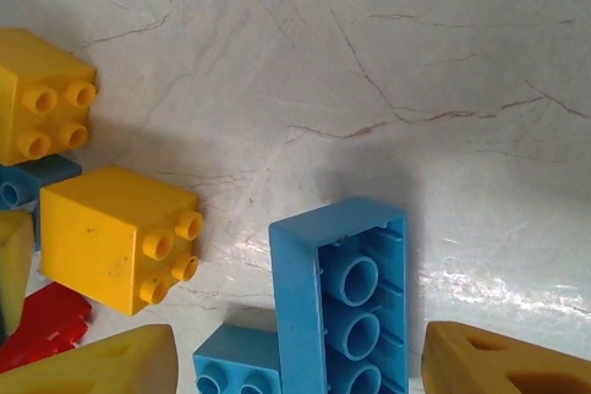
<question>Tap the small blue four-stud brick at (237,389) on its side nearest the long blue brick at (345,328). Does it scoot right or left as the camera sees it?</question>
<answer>left</answer>
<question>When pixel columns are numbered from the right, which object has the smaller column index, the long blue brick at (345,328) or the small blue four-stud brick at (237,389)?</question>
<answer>the long blue brick</answer>
